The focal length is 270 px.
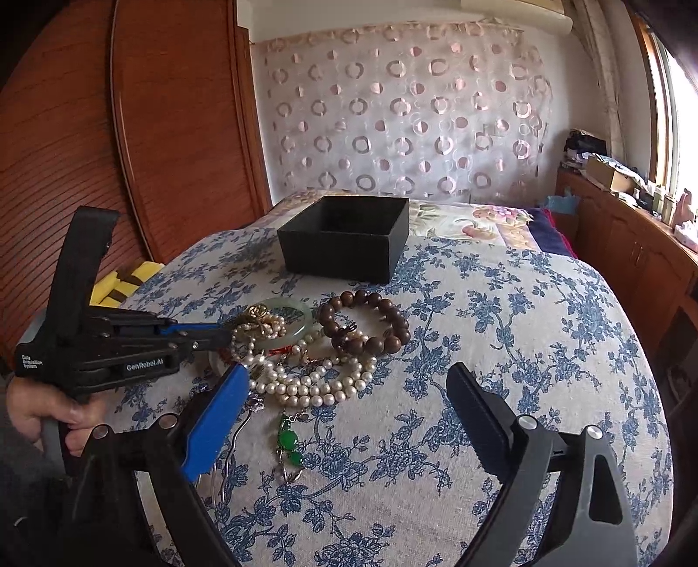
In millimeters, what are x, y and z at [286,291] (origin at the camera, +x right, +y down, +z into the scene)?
(-67, -3, 293)

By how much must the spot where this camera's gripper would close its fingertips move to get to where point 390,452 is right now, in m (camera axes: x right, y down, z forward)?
(0.025, 0.060, 0.014)

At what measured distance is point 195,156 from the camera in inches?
35.55

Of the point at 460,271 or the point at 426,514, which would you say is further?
the point at 460,271

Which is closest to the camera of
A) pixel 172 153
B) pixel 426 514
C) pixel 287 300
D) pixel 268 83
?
pixel 426 514

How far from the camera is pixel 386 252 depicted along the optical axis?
25.9 cm

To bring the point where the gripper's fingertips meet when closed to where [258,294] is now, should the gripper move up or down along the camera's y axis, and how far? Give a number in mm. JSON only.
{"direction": "up", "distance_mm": 36}

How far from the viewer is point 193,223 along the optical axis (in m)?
0.977

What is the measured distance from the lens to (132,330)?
6.64 inches

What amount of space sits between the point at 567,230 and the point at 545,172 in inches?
22.81

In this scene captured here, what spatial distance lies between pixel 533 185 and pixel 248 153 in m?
2.023

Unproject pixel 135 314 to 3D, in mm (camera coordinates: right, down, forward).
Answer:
(-180, 17, 176)

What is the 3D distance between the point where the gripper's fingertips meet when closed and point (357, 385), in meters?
0.059

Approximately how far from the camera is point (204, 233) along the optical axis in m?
1.054

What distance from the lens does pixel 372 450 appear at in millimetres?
145

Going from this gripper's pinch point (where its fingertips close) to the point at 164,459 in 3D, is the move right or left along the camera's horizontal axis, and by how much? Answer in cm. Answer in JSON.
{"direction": "left", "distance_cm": 5.1}

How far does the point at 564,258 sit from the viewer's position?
292 mm

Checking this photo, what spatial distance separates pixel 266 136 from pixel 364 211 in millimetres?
2227

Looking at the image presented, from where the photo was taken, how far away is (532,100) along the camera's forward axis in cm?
122.5

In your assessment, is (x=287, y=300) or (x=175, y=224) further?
(x=175, y=224)

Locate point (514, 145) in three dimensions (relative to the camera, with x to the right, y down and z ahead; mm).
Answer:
(1247, -1114, 1499)

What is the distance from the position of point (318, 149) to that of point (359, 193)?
0.516 m

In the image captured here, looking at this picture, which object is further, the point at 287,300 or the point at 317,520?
the point at 287,300

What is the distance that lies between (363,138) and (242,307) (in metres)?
2.026

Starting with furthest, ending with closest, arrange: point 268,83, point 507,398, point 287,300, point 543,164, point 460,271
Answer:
point 268,83
point 543,164
point 460,271
point 287,300
point 507,398

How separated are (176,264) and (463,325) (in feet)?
1.450

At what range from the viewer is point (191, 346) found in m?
0.165
